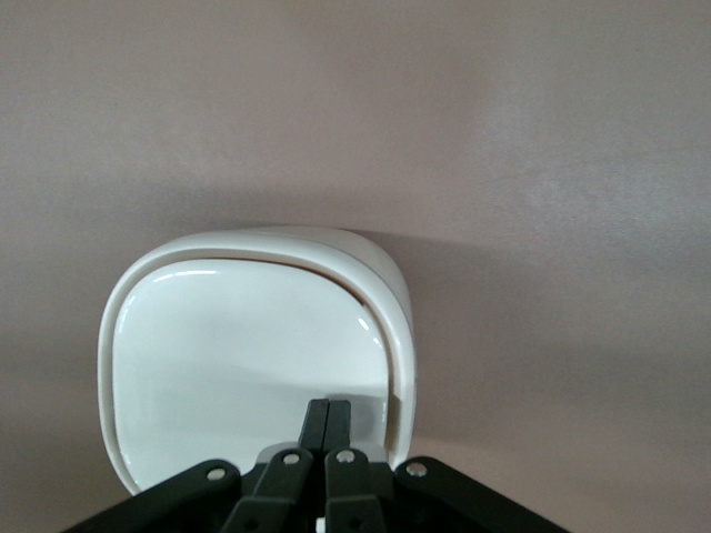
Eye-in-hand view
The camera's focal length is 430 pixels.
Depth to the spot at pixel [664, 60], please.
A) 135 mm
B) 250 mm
B)
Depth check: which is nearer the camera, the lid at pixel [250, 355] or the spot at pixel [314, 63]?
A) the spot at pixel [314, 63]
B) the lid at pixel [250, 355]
B)
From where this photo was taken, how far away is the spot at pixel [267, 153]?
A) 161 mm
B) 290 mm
B)
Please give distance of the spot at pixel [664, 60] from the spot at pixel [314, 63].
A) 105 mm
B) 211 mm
B)
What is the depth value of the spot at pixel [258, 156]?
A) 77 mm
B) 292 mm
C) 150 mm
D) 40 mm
B)
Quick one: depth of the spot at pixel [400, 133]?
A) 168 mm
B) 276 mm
B)
